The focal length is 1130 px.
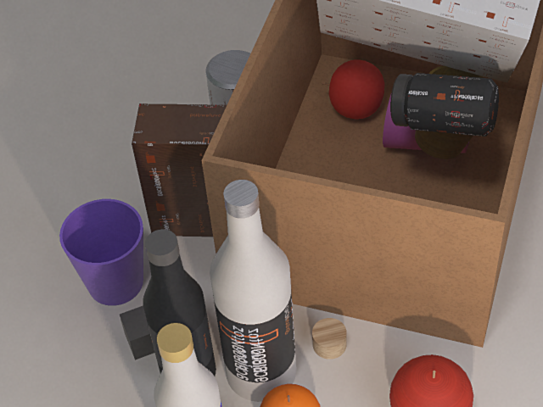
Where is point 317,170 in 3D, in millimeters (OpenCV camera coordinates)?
(57, -40, 1389)

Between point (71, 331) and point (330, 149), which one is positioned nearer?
point (71, 331)

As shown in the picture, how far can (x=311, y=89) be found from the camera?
1.477 meters

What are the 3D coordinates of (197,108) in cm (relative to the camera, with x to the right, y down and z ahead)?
(-8.1, -10.3, 124.2)

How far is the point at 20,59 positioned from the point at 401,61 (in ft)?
1.687

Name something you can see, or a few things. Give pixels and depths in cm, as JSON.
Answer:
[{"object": "box", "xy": [175, 164], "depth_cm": 123.8}, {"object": "cylinder", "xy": [329, 338], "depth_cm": 121.2}, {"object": "bottle", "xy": [253, 300], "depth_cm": 105.0}]

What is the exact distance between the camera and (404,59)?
1478mm

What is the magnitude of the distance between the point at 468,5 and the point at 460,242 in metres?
0.238

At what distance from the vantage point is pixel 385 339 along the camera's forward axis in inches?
48.66

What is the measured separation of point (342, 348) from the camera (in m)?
1.217

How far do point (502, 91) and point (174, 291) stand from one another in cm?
58.8

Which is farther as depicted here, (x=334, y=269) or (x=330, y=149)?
(x=330, y=149)

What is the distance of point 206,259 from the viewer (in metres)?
1.316

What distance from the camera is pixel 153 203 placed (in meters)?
1.293

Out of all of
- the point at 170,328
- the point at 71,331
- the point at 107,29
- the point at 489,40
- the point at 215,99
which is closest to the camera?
the point at 170,328

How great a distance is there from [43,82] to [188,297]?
0.540m

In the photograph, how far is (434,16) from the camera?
1.133 meters

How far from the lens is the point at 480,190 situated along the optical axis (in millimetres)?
1356
